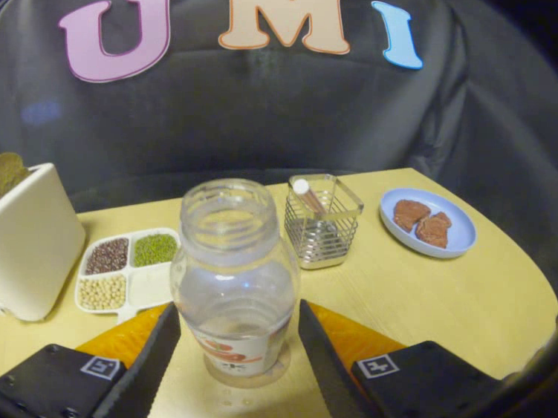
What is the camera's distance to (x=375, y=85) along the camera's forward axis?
0.578 meters

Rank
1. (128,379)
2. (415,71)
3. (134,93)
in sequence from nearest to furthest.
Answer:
(128,379)
(134,93)
(415,71)

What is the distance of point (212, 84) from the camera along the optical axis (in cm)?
44.5

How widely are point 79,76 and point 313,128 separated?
590 millimetres

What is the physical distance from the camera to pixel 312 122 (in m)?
0.587

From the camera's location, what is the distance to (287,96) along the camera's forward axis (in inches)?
20.55

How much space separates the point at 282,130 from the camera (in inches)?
22.51

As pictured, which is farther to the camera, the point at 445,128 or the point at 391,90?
the point at 445,128

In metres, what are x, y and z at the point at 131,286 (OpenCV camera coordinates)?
(-0.165, 0.102, 0.228)

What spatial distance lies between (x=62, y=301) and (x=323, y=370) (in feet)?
1.076

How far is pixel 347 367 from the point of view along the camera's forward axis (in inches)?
2.91

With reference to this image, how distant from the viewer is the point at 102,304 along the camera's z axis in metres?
0.197

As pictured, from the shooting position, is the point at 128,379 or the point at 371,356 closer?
the point at 128,379

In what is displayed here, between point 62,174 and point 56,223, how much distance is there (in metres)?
0.308

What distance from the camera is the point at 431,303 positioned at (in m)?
0.262

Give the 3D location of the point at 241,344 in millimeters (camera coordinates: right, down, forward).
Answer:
(-17, 81, 108)

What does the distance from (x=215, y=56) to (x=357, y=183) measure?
464 millimetres

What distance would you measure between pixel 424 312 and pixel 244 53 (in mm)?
622

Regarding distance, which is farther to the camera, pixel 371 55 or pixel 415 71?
pixel 415 71

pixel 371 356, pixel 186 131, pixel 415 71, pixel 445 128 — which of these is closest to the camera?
pixel 371 356

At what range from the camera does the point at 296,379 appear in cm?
17.7

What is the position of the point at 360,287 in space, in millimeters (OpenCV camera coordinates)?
(108, 115, 288)

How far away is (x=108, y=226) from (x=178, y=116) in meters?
0.304
